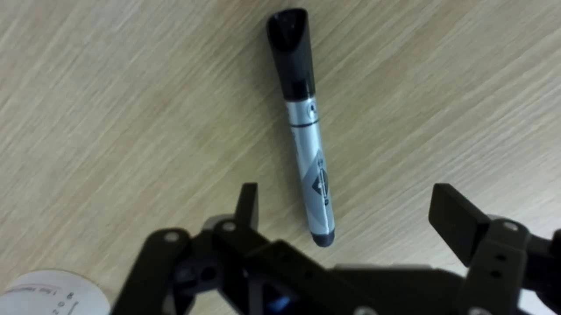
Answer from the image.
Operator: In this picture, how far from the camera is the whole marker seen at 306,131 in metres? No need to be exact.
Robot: Roughly 0.16 m from the viewpoint.
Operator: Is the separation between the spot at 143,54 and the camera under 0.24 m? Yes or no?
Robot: Yes
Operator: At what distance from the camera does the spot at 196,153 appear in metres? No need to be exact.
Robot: Somewhere near 0.18 m.
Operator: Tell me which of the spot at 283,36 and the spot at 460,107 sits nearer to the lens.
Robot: The nearer one is the spot at 283,36.
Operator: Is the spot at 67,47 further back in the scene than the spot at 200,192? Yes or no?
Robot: No
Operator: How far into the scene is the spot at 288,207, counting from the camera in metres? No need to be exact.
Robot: Its depth is about 0.20 m.
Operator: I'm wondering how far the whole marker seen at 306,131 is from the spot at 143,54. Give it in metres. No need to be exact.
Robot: I'd say 0.09 m.
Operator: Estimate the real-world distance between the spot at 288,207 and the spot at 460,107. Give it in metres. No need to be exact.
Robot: About 0.11 m.
